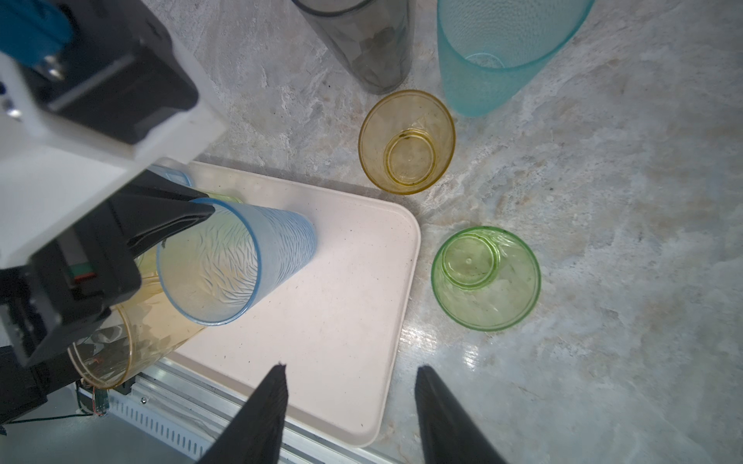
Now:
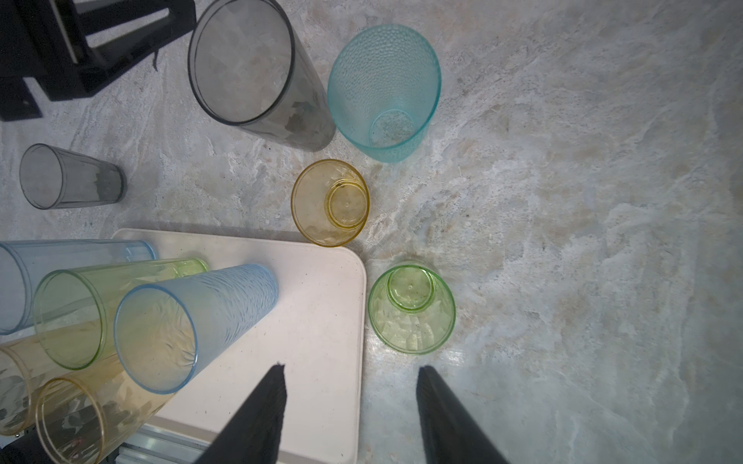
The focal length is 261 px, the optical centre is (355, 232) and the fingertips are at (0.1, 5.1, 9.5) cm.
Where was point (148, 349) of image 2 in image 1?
[187, 279]
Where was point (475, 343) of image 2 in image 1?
[532, 334]
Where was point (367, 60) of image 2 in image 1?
out of view
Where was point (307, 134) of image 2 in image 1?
[383, 64]
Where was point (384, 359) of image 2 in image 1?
[424, 334]
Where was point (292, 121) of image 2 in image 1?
[376, 39]
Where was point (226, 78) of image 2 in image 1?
out of view
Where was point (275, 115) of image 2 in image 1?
[363, 19]
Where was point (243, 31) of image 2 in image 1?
out of view
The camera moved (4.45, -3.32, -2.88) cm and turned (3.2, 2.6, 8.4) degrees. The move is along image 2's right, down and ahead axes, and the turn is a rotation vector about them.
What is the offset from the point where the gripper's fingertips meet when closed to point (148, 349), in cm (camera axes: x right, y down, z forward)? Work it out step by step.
In image 1: (187, 279)
Lens distortion: small, but non-square pixels can throw off triangulation
Depth ≈ 23.3 cm
Right of the camera ≈ -18.5 cm
Down from the camera ≈ 9.8 cm
From the fingertips = (right, down, depth) - fingertips = (-18.5, 9.8, 23.3) - (0.1, 5.1, 9.5) = (-18.6, 4.7, 13.8) cm
Between the fingers? no
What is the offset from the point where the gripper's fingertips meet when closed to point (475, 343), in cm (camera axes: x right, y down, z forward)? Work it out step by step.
In image 1: (532, 334)
Lens distortion: small
Corrected for the turn = (532, 334) rotated by (-3.2, -2.6, -8.4) degrees = (532, 322)
Parallax in x = 532 - 475 = 57 px
Pixels from centre = 532 - 355 = 177 px
Depth = (focal length × move right - pixels from centre × move ahead) / parallax = (261 × 4.45 - 177 × (-2.88)) / 57 = (1161.45 - (-509.76)) / 57 = 1671.21 / 57 = 29.3 cm
Right of the camera ≈ 13.5 cm
Down from the camera ≈ 11.7 cm
From the fingertips = (right, down, depth) - fingertips = (13.5, 11.7, 29.3) - (0.1, 5.1, 9.5) = (13.4, 6.6, 19.8) cm
Between the fingers? no
